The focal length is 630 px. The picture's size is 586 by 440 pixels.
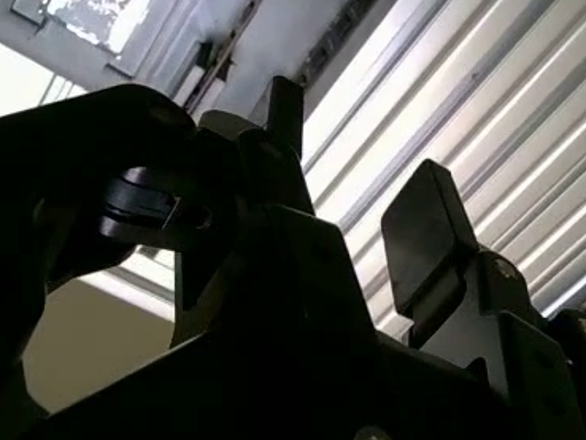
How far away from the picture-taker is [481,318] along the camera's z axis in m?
0.104

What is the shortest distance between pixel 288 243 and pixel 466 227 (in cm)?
5.6

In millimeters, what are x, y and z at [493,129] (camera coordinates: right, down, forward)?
(99, -45, 304)

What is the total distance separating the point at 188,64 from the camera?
27.3cm

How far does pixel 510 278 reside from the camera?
0.390 feet

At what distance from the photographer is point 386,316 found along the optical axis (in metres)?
0.375

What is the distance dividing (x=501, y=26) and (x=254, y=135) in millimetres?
199

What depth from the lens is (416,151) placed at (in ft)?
1.019

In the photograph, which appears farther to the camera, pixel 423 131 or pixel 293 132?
pixel 423 131

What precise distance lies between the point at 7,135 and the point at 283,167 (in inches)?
1.76

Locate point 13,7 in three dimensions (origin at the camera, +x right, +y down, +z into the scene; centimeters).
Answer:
(-11.3, -8.6, 25.3)

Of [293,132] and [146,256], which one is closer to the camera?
[293,132]

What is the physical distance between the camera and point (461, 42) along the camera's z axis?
278mm

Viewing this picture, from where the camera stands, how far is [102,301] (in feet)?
1.214

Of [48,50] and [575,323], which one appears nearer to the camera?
[575,323]

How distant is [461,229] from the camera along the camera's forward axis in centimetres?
12.8

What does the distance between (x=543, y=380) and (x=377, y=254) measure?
0.865ft

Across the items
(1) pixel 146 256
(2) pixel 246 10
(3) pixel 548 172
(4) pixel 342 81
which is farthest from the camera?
(1) pixel 146 256

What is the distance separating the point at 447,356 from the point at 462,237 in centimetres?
2.6

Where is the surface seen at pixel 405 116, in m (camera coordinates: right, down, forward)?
(0.055, -0.050, 0.300)

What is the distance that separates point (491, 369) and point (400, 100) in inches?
8.61

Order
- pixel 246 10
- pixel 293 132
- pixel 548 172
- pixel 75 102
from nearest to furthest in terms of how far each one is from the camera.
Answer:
pixel 75 102 → pixel 293 132 → pixel 246 10 → pixel 548 172

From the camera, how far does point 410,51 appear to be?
28.0 cm
